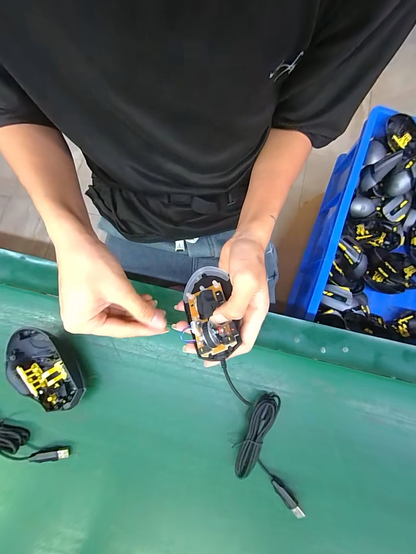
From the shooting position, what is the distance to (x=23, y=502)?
0.296m

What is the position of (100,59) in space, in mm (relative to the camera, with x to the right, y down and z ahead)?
(-85, -172, 180)

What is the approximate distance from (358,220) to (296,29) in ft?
2.063

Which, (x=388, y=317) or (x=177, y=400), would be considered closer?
(x=177, y=400)

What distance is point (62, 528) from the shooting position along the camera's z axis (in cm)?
29.0

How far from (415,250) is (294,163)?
0.628m

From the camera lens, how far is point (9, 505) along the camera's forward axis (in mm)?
293

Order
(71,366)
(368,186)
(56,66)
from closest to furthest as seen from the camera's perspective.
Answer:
(56,66) < (71,366) < (368,186)

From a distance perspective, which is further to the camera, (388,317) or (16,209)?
(16,209)

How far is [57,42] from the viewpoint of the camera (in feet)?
0.561

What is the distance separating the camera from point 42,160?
0.851 ft

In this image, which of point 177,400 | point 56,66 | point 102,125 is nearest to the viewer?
point 56,66

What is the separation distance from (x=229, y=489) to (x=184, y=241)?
1.199 ft

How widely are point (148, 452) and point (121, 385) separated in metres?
0.101

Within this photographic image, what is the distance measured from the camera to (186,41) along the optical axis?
168mm

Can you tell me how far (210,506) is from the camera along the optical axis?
0.303 m

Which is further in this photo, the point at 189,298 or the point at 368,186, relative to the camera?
the point at 368,186

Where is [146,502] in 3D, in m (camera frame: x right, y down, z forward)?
(-0.084, 0.306, 0.309)

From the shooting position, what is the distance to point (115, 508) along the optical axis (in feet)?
1.000

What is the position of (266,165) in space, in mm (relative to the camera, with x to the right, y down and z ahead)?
(78, -149, 307)

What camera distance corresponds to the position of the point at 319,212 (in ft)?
2.342

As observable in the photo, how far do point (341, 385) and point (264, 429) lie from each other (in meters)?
0.121

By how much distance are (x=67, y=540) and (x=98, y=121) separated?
503 millimetres
